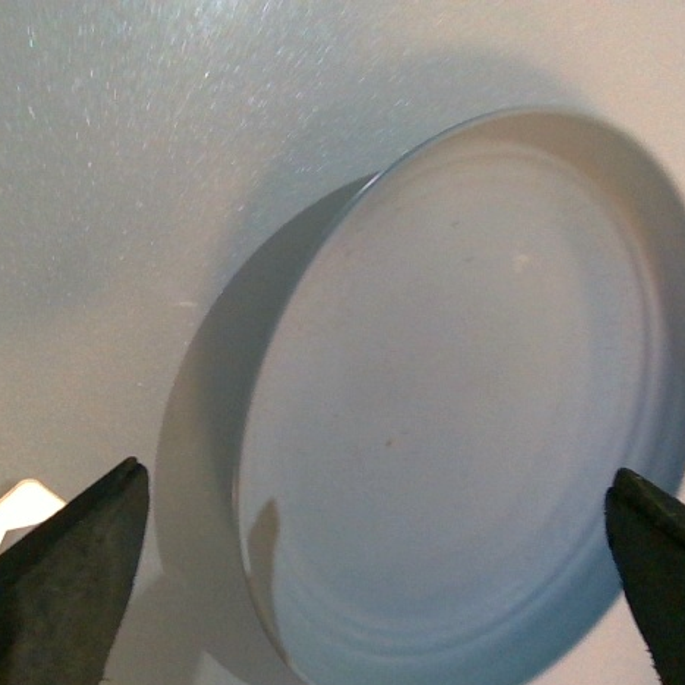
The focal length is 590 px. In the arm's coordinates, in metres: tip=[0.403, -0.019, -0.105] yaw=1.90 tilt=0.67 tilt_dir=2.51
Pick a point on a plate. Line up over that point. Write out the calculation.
Plate: pixel (489, 343)
Going straight down, the gripper lands at: (208, 400)
Error right in the picture ~ 0.100 m
Error up in the picture ~ 0.011 m
Picture right, in the arm's axes = (cos(yaw), sin(yaw)) = (cos(1.90), sin(1.90)) = (-0.323, 0.946)
Picture up, in the arm's axes = (-sin(yaw), cos(yaw)) = (-0.946, -0.323)
Move = error right * picture right + error up * picture up = 0.100 * (-0.323, 0.946) + 0.011 * (-0.946, -0.323) = (-0.043, 0.091) m
New position = tip + move = (0.403, -0.019) + (-0.043, 0.091) = (0.360, 0.072) m
Distance to move = sqrt((-0.043)**2 + 0.091**2) = 0.101 m
Lined up already (within 0.02 m)? 0.101 >= 0.02, so no
